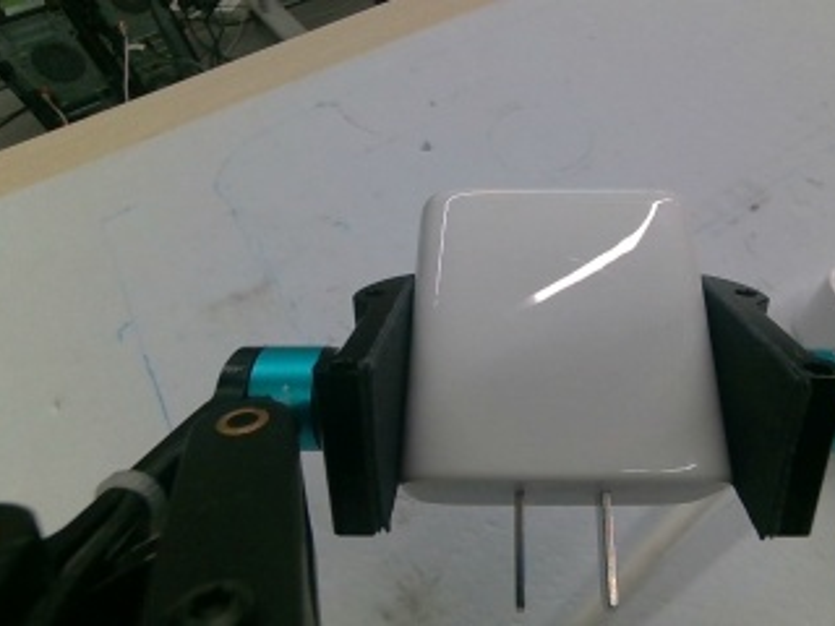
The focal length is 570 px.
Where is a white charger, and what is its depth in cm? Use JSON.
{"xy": [562, 392], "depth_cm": 7.7}
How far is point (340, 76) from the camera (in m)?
0.31
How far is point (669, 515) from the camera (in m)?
0.17
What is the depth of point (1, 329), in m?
0.23
